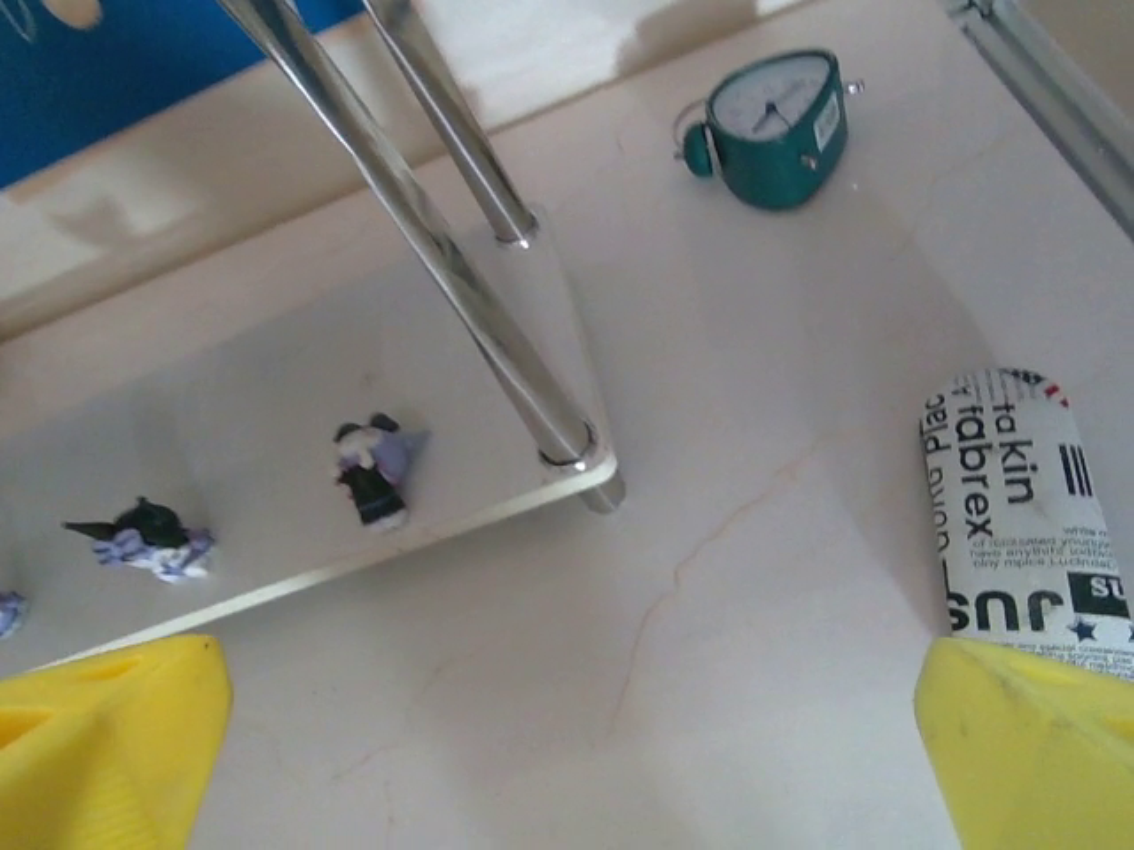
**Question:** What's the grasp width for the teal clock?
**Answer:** Around 9.0 cm.

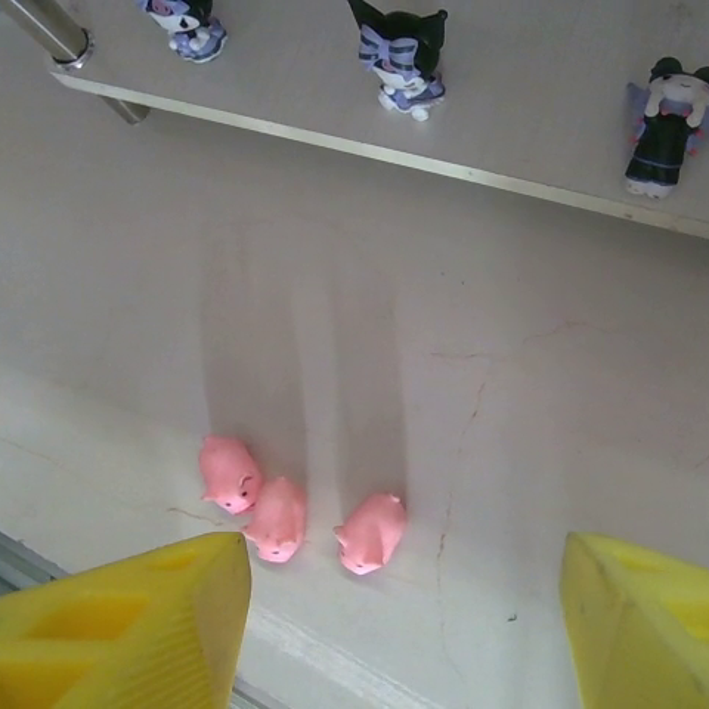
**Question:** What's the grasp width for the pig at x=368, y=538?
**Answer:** Around 3.1 cm.

